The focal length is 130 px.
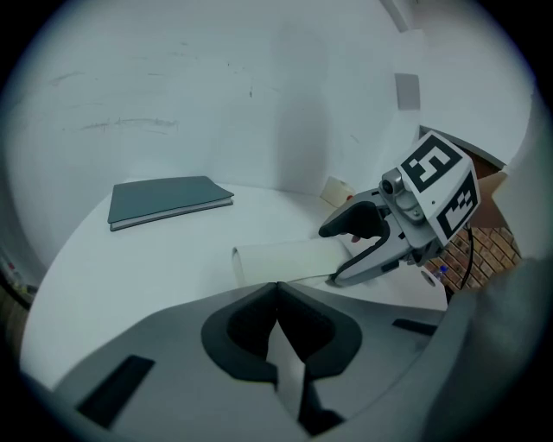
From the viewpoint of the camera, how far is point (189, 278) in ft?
0.38

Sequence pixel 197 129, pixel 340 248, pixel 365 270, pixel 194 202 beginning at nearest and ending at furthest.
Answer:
pixel 365 270, pixel 340 248, pixel 194 202, pixel 197 129

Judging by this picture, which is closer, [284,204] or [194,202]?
[194,202]

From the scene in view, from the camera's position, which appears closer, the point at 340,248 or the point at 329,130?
the point at 340,248

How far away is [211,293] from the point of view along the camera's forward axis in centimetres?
11.2

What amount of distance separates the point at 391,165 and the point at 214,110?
98.1 centimetres

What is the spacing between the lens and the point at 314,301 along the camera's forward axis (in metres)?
0.07

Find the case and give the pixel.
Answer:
[282,259]

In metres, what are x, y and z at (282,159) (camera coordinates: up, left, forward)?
(0.204, -0.017, 0.408)

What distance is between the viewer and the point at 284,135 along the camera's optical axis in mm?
367

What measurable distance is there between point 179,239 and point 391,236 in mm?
256

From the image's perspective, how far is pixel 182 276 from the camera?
113 millimetres

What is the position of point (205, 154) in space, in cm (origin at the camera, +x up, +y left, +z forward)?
(17.5, 19.0, 30.0)

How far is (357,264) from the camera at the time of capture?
12.7 centimetres

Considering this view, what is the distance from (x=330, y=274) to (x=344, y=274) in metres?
0.02

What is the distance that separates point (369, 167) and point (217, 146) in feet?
2.70

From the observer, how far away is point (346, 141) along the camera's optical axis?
0.48m

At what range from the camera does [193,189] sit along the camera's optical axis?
246 mm
